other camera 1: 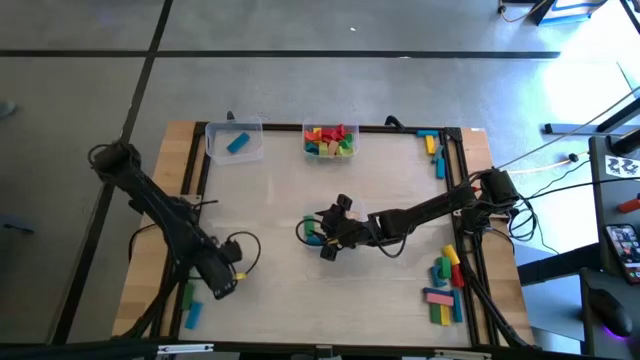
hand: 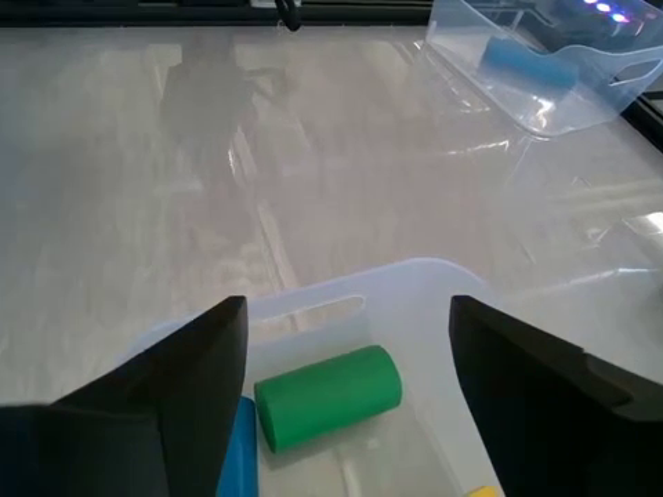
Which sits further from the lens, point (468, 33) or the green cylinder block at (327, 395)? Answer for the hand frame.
That's point (468, 33).
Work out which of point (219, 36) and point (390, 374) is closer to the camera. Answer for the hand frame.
Closer: point (390, 374)
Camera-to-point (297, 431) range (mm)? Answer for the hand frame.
Roughly 182 millimeters.
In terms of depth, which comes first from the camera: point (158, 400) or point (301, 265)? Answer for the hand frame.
Pretty sure it's point (158, 400).
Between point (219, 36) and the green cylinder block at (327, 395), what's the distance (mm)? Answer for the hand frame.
Around 356 millimeters.
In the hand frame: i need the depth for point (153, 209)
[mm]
It's 274 millimeters away.
